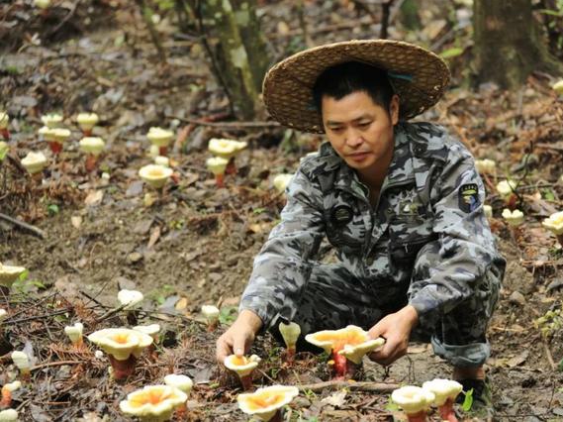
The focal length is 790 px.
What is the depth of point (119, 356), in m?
3.760
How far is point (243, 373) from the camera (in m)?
3.695
